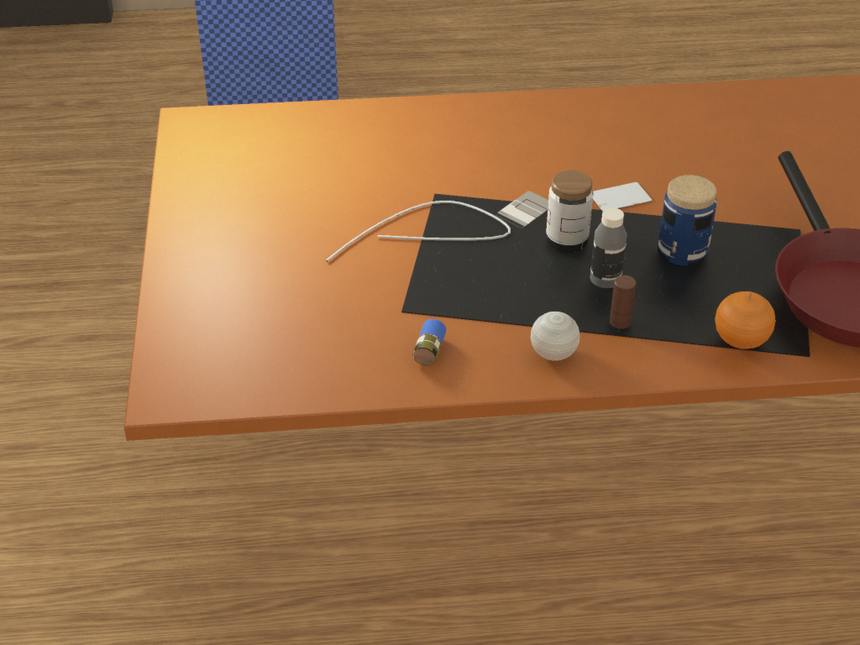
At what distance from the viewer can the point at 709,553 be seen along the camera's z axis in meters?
2.645

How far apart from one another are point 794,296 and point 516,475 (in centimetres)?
103.8

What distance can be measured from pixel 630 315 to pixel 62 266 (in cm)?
193.8

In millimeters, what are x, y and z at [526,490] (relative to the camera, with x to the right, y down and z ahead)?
(203, 355, 2769)

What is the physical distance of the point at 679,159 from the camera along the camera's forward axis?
2.167 m

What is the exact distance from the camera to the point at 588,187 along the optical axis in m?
1.907

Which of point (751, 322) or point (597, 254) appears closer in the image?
point (751, 322)

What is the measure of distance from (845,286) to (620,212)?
0.354 metres

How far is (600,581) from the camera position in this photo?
2590 millimetres

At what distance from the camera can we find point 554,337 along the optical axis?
1751mm

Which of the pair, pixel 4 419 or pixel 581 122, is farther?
pixel 4 419

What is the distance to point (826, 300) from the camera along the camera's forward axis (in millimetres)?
1885

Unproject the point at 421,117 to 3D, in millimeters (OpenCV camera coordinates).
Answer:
(-15, -353, 2263)

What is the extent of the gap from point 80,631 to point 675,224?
4.558 ft

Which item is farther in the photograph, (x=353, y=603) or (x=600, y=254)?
(x=353, y=603)

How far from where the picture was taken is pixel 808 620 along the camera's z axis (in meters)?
2.522

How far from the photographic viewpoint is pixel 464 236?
2.004 meters
